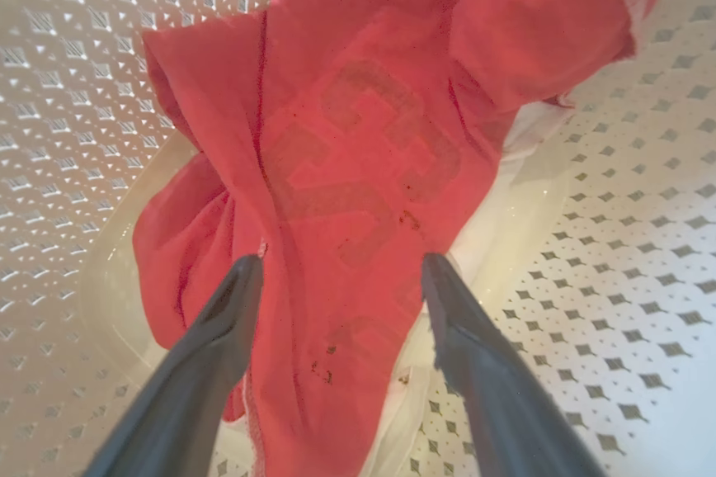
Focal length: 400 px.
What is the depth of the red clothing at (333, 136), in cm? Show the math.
True size: about 14.5 cm
Edges: (169, 30), (465, 222)
Apparent size = sqrt((465 - 169)^2 + (222 - 30)^2) = 353 px
Distance from the camera = focal length * true size / apparent size = 400 * 14.5 / 353 = 16.4 cm
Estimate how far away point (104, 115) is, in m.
0.155
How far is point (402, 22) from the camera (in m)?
0.172
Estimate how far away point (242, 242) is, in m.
0.168
